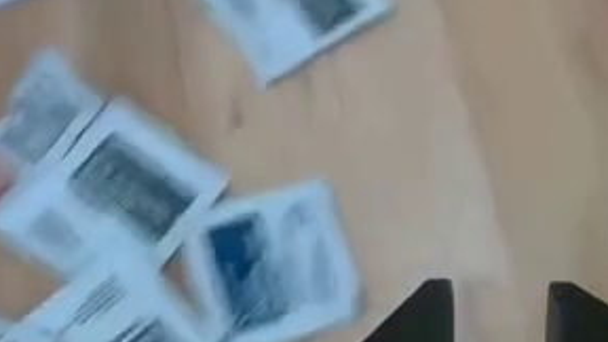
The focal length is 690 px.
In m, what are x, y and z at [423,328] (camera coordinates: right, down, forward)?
(0.015, 0.020, 0.085)

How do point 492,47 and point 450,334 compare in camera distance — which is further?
point 492,47

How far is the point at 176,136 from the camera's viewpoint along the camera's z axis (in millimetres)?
251

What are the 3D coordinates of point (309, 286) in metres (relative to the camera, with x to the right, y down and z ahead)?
(0.003, 0.038, 0.231)

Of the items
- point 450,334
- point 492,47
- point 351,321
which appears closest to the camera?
point 450,334

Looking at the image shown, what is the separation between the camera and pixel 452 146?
243 millimetres

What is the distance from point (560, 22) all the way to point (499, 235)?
89 mm

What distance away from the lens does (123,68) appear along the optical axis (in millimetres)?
260

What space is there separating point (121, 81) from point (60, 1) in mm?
39

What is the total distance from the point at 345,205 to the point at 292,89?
47mm

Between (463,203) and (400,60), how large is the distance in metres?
0.059

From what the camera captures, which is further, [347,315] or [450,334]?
[347,315]

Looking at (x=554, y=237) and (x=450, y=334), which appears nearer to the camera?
(x=450, y=334)

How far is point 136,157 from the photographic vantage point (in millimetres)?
247

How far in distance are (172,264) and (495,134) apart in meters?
0.120

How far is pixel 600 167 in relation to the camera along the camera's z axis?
23.7 centimetres

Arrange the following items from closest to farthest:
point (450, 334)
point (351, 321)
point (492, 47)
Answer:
point (450, 334) < point (351, 321) < point (492, 47)

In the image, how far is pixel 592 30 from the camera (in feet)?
0.831

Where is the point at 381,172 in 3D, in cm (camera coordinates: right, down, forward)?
(2.8, 0.0, 24.2)

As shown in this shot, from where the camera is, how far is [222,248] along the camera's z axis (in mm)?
237

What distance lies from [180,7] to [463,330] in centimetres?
15.5

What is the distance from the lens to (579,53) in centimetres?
25.1

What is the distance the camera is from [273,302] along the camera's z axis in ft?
0.755
